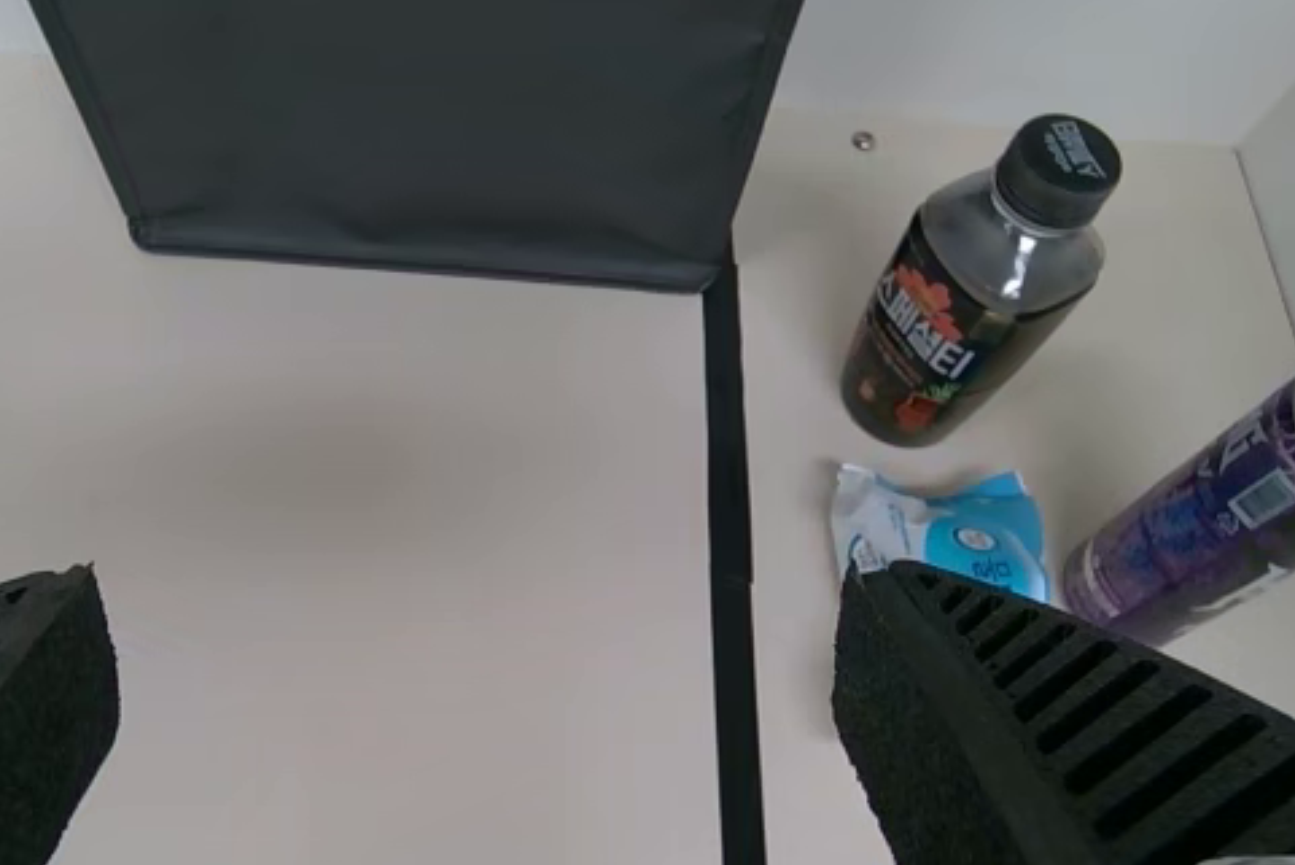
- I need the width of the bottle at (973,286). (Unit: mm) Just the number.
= 72
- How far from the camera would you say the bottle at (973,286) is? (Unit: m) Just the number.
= 0.409
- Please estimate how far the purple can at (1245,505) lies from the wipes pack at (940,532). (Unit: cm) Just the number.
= 10.6
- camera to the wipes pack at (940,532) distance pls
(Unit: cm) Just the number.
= 43.0
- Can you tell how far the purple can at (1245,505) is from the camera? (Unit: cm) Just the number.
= 37.6
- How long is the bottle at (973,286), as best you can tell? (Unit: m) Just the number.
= 0.165
